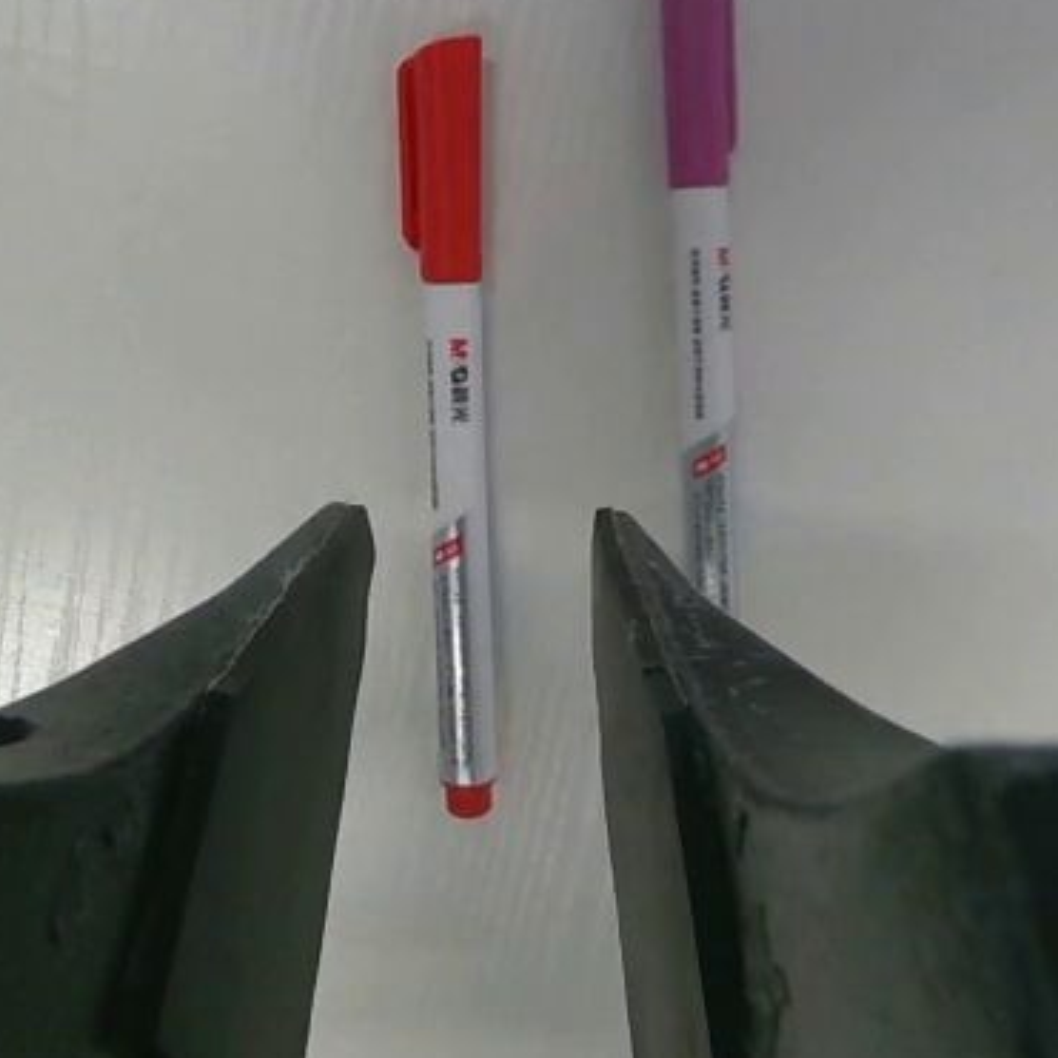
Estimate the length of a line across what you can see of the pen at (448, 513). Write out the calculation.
True span ~ 14.1 cm
Endpoints: (439, 41), (454, 814)
Apparent span = sqrt((454 - 439)**2 + (814 - 41)**2) = 773 px
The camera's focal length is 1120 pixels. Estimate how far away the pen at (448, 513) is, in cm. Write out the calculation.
Depth = focal length * true span / apparent span = 1120 * 14.1 / 773 = 20.4 cm
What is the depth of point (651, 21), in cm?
20.2
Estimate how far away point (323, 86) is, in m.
0.196
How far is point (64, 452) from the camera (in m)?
0.198
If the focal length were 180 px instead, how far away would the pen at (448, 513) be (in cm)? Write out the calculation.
Depth = focal length * true span / apparent span = 180 * 14.1 / 773 = 3.3 cm
